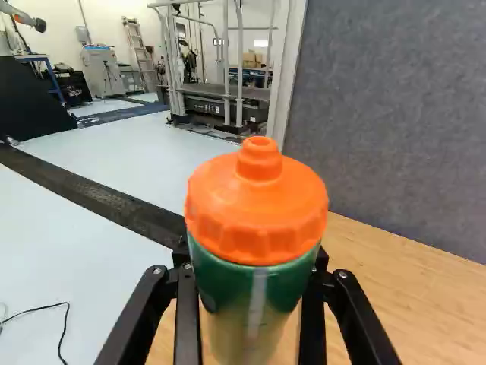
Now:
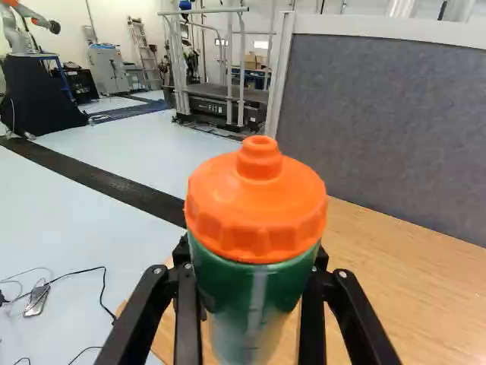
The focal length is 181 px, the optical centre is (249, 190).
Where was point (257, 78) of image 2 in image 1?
[257, 77]
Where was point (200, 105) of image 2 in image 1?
[196, 105]
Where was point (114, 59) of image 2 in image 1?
[108, 60]
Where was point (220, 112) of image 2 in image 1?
[217, 112]
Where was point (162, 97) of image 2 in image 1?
[157, 98]
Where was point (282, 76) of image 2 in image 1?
[295, 30]
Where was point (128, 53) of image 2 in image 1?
[124, 54]
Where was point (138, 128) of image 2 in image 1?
[130, 131]
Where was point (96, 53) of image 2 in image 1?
[89, 54]
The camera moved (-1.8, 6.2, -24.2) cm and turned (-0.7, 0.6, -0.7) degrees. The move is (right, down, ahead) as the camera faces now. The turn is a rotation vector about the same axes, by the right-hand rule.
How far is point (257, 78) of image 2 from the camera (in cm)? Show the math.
In image 1: (257, 77)
Lens distortion: small
Without the rotation = (257, 77) rotated by (0.7, -0.6, 0.7) degrees = (257, 74)
Disparity in y = 74 - 78 = -4 px, too small to triangulate
Estimated depth ~ 485.9 cm
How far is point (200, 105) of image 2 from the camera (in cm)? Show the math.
In image 1: (196, 105)
Lens distortion: small
Without the rotation = (196, 105) rotated by (0.7, -0.6, 0.7) degrees = (195, 101)
Disparity in x = 195 - 200 = -5 px, too small to triangulate
Estimated depth ~ 288.1 cm
